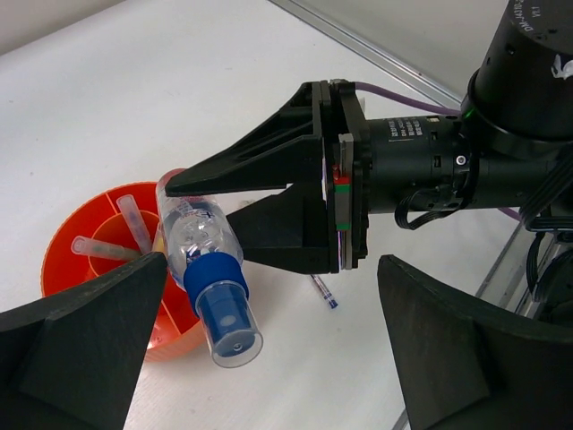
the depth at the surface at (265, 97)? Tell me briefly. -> Depth: 50.7 cm.
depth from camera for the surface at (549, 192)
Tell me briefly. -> Somewhere near 18.1 cm.
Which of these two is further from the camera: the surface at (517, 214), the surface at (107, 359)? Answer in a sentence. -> The farther one is the surface at (517, 214).
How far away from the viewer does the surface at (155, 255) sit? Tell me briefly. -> 14.3 cm.
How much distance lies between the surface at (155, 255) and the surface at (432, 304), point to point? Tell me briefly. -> Roughly 10.5 cm.
